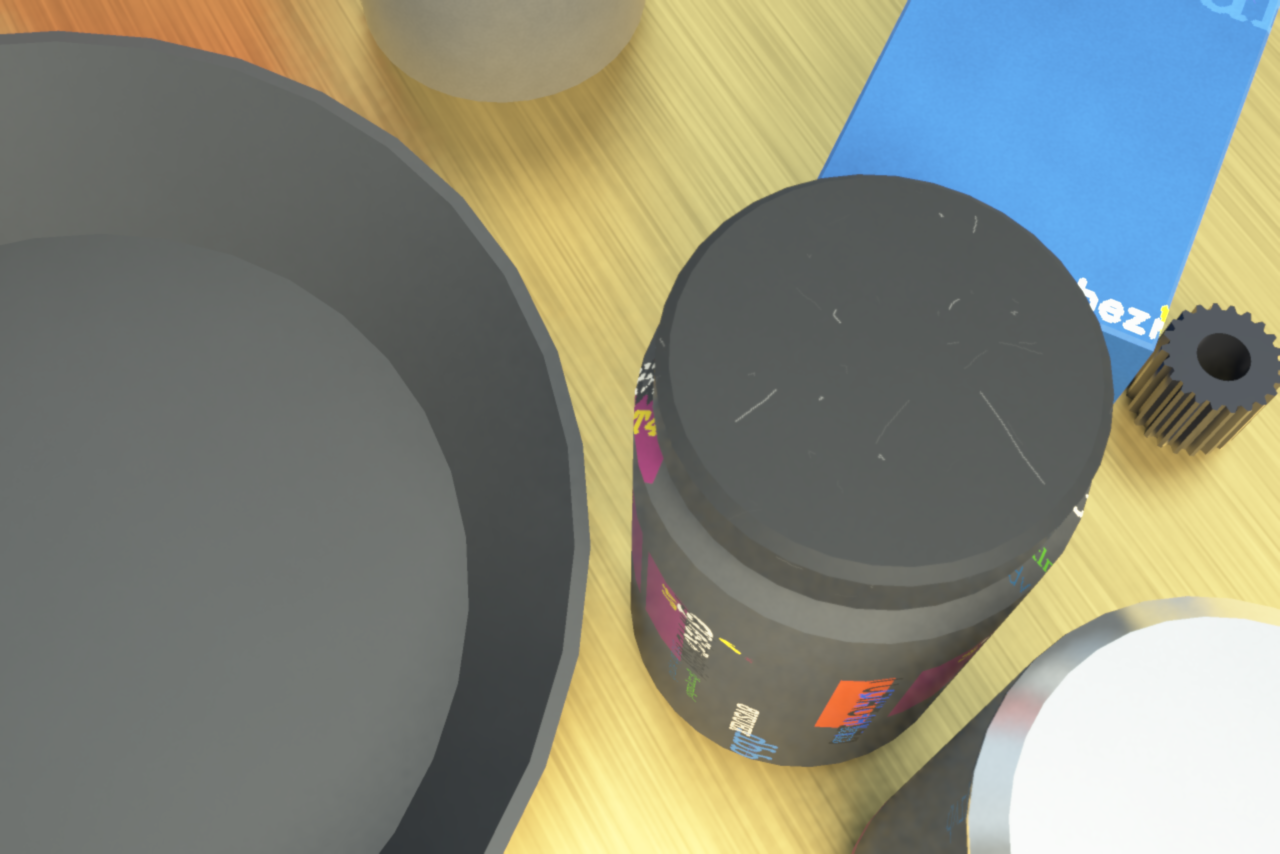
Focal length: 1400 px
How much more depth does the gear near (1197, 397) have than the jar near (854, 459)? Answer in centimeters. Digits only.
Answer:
11.1
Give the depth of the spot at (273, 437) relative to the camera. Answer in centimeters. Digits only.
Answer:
31.6
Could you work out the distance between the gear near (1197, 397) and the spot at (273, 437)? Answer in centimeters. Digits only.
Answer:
20.3
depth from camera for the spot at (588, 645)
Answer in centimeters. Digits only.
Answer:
30.1
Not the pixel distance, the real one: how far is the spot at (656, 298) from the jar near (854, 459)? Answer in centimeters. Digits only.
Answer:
15.3
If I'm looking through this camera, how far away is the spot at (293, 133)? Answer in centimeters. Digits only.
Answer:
31.0
